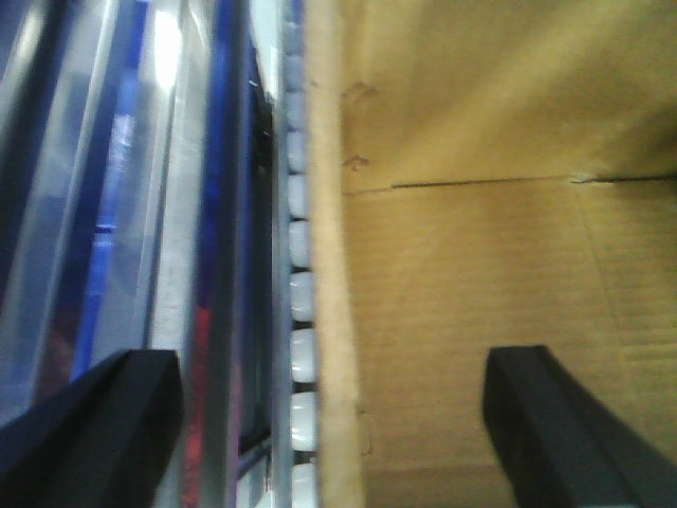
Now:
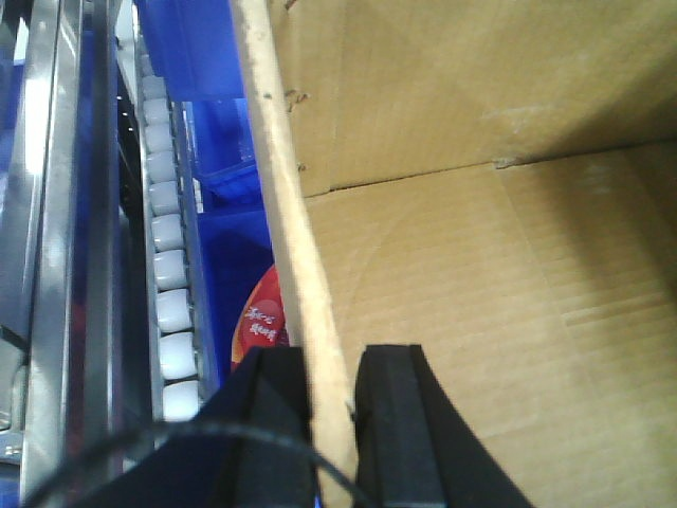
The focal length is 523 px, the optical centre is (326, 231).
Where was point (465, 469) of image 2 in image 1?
on the gripper
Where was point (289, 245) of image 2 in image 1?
moved
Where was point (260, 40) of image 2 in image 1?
moved
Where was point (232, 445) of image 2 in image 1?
on the gripper
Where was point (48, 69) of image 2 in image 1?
[165, 12]
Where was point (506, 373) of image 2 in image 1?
out of view
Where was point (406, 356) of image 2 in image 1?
on the gripper
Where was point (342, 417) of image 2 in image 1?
moved
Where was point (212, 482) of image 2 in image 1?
on the gripper
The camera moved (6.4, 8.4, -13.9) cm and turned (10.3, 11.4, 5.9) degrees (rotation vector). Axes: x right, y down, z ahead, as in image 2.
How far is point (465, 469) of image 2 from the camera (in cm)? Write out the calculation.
In image 1: it moves with the camera, so can't triangulate
Estimated depth ≈ 7.5 cm
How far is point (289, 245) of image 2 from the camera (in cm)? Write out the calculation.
In image 1: it moved, so can't triangulate
Estimated depth ≈ 11.2 cm
